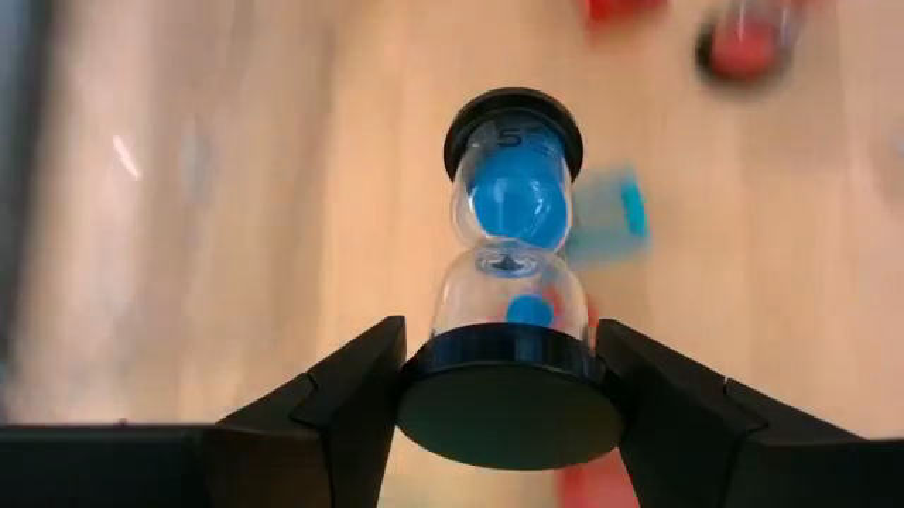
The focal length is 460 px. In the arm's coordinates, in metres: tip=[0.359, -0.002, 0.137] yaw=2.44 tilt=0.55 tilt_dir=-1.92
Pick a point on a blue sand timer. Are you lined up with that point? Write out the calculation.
Blue sand timer: pixel (512, 282)
Where the gripper would land: (498, 338)
Offset right in the image ≈ 0.006 m
Offset up in the image ≈ 0.012 m
Image right, in the arm's axes = (cos(yaw), sin(yaw)) = (cos(2.44), sin(2.44)) = (-0.764, 0.645)
Image up, in the arm's axes = (-sin(yaw), cos(yaw)) = (-0.645, -0.764)
Move = offset right × image right + offset up × image up = 0.006 × (-0.764, 0.645) + 0.012 × (-0.645, -0.764) = (-0.012, -0.005) m
Goal = tip + move = (0.359, -0.002) + (-0.012, -0.005) = (0.347, -0.007) m
Distance to move = √((-0.012)² + (-0.005)²) = 0.013 m
Lined up (within 0.02 m)? 0.013 < 0.02, so yes
